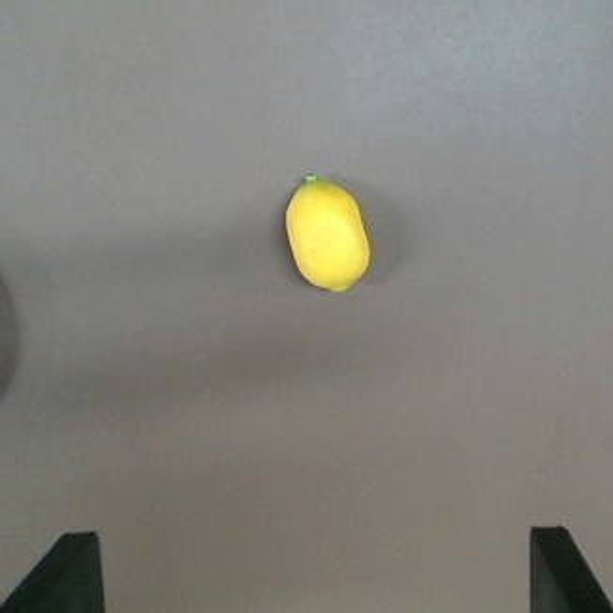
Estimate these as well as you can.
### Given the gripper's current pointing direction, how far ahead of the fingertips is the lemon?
approx. 39.2 cm

